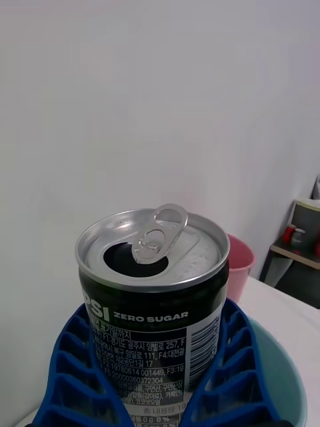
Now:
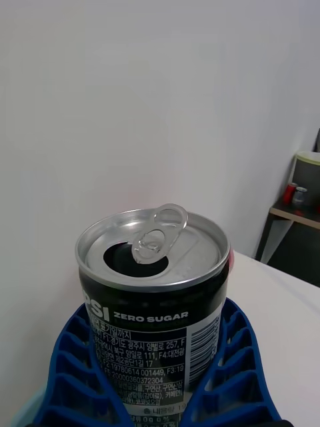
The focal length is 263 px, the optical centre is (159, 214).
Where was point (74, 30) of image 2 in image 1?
[168, 89]
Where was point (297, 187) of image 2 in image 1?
[296, 228]
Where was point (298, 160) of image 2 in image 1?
[297, 205]
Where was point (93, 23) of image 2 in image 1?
[179, 85]
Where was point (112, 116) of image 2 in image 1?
[177, 144]
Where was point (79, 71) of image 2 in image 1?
[166, 113]
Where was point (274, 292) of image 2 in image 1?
[277, 308]
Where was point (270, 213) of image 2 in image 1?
[270, 250]
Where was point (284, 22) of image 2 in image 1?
[290, 92]
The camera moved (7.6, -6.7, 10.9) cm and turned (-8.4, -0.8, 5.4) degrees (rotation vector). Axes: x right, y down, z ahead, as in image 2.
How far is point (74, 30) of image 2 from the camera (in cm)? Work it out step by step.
In image 1: (168, 89)
Lens distortion: small
Corrected for the turn = (168, 89) rotated by (8.4, 0.8, -5.4) degrees = (158, 37)
Disparity in x = 158 − 74 = 84 px
Pixels from centre = 158 − 159 = -1 px
Depth = (focal length × move right − pixels from centre × move ahead) / disparity = (263 × 7.6 − (-1) × 10.9) / 84 = (1998.8 − (-10.9)) / 84 = 2009.7 / 84 = 23.9 cm
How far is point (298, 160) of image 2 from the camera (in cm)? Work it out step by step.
In image 1: (297, 205)
Lens distortion: small
Corrected for the turn = (297, 205) rotated by (8.4, 0.8, -5.4) degrees = (301, 152)
Disparity in y = 152 − 160 = -8 px, too small to triangulate
Depth ≈ 133.0 cm
